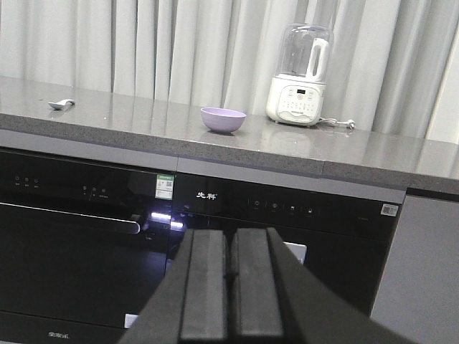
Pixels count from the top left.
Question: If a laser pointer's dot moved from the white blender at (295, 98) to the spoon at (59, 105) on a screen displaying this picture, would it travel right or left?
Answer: left

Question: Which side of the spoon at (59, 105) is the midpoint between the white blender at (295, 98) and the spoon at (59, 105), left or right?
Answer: right

